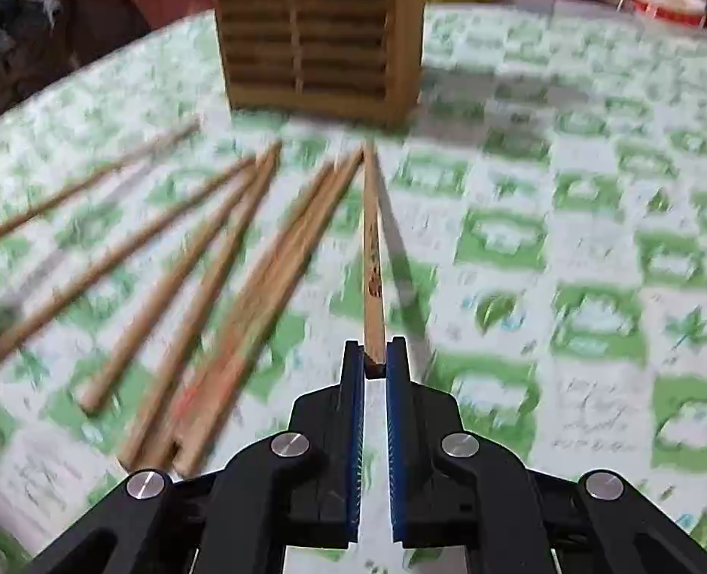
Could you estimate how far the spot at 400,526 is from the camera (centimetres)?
6.4

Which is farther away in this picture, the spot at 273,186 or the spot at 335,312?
spot at 273,186

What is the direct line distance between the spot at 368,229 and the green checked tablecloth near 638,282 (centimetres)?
13.4

